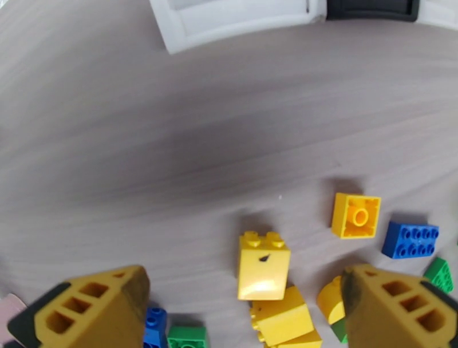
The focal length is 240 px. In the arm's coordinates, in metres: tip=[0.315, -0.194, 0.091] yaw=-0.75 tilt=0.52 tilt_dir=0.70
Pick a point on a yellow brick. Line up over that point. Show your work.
Yellow brick: pixel (264, 256)
Going straight down, the gripper lands at: (236, 240)
Error right in the image ≈ 0.017 m
Error up in the image ≈ -0.008 m
Image right, in the arm's axes = (cos(yaw), sin(yaw)) = (cos(-0.75), sin(-0.75)) = (0.732, -0.682)
Image up, in the arm's axes = (-sin(yaw), cos(yaw)) = (0.682, 0.732)
Move = error right × image right + error up × image up = 0.017 × (0.732, -0.682) + (-0.008) × (0.682, 0.732) = (0.007, -0.017) m
Target = tip + move = (0.315, -0.194) + (0.007, -0.017) = (0.322, -0.211) m
Length of the move = √(0.007² + (-0.017)²) = 0.018 m
Lined up to begin with (within 0.02 m)? 0.018 < 0.02, so yes
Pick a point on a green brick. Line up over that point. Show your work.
Green brick: pixel (182, 336)
Going straight down, the gripper lands at: (236, 240)
Error right in the image ≈ -0.045 m
Error up in the image ≈ -0.090 m
Image right, in the arm's axes = (cos(yaw), sin(yaw)) = (cos(-0.75), sin(-0.75)) = (0.732, -0.682)
Image up, in the arm's axes = (-sin(yaw), cos(yaw)) = (0.682, 0.732)
Move = error right × image right + error up × image up = -0.045 × (0.732, -0.682) + (-0.090) × (0.682, 0.732) = (-0.094, -0.035) m
Target = tip + move = (0.315, -0.194) + (-0.094, -0.035) = (0.221, -0.229) m
Length of the move = √((-0.094)² + (-0.035)²) = 0.100 m
Lined up to begin with (within 0.02 m)? 0.100 ≥ 0.02, so no
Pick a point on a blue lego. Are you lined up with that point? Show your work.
Blue lego: pixel (407, 241)
Going straight down, the gripper lands at: (236, 240)
Error right in the image ≈ 0.152 m
Error up in the image ≈ -0.016 m
Image right, in the arm's axes = (cos(yaw), sin(yaw)) = (cos(-0.75), sin(-0.75)) = (0.732, -0.682)
Image up, in the arm's axes = (-sin(yaw), cos(yaw)) = (0.682, 0.732)
Move = error right × image right + error up × image up = 0.152 × (0.732, -0.682) + (-0.016) × (0.682, 0.732) = (0.100, -0.115) m
Target = tip + move = (0.315, -0.194) + (0.100, -0.115) = (0.415, -0.309) m
Length of the move = √(0.100² + (-0.115)²) = 0.152 m
Lined up (within 0.02 m)? 0.152 ≥ 0.02, so no
